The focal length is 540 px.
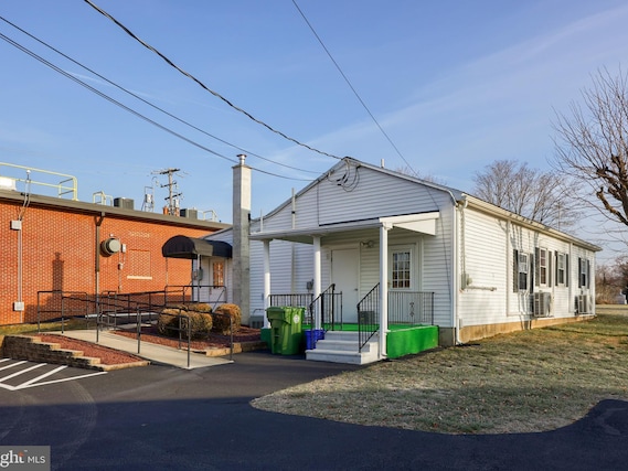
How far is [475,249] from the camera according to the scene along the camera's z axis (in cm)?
1448

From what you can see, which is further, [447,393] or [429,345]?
[429,345]

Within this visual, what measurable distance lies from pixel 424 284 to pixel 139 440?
921cm

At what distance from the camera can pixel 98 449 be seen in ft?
18.8

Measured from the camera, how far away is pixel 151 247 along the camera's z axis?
24.3 metres

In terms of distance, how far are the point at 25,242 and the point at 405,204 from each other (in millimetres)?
13461

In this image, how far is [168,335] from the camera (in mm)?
14832

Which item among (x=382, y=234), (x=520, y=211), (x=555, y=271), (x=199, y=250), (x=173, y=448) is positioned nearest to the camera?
(x=173, y=448)

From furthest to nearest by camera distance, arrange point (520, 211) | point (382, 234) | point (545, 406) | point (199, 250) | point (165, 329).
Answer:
point (520, 211) → point (199, 250) → point (165, 329) → point (382, 234) → point (545, 406)

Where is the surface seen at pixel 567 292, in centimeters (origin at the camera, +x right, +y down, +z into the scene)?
(1055, 239, 2235)

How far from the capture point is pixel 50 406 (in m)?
7.92

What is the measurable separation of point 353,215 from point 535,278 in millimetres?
7552

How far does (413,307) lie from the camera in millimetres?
13967

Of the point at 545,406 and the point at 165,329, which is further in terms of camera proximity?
the point at 165,329

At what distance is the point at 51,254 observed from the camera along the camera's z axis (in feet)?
66.0

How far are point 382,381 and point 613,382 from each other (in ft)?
12.5

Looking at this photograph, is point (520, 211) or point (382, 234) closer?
point (382, 234)

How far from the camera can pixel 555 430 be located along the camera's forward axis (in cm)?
604

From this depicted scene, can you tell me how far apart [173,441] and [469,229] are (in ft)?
33.8

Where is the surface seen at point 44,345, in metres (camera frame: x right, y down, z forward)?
(-6.05, 2.48, 12.36)

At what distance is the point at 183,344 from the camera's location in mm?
13698

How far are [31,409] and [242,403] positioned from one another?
2948mm

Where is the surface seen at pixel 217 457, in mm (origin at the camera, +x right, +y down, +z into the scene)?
(-945, 2187, 5383)
